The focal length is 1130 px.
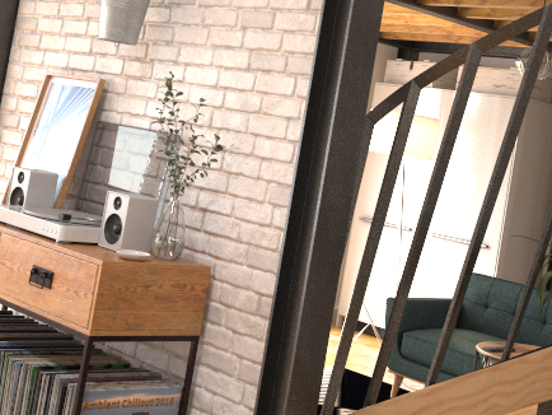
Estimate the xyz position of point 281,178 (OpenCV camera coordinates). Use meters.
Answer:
(0.02, -0.09, 3.66)

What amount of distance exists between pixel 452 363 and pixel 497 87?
103 inches

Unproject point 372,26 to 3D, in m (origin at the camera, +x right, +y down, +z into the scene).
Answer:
(0.29, -0.55, 3.41)

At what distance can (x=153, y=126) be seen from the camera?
4211 mm

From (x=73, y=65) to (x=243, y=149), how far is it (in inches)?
46.3

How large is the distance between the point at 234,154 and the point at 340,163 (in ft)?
1.81

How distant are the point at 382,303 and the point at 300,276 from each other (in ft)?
17.9

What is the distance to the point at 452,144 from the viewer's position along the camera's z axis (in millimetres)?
3389

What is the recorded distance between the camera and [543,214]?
8387 millimetres

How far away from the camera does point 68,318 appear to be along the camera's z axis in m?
3.66

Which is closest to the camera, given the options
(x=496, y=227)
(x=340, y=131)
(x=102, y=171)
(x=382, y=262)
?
(x=340, y=131)

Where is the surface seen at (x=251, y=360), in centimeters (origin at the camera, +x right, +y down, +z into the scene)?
(-8, 49, 370)

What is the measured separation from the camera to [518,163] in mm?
8086

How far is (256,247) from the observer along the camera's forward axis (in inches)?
147

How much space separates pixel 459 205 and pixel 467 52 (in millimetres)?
5116

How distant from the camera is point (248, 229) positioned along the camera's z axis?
376 centimetres

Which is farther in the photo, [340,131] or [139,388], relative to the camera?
[139,388]

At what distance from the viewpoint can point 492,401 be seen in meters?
3.20

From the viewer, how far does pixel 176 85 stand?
4.13m

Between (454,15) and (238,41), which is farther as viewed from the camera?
(454,15)

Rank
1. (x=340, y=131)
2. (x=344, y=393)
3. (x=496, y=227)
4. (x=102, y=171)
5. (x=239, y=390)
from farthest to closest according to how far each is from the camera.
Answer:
(x=496, y=227), (x=344, y=393), (x=102, y=171), (x=239, y=390), (x=340, y=131)

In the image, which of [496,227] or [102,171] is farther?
[496,227]

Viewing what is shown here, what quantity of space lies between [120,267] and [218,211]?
0.44 meters
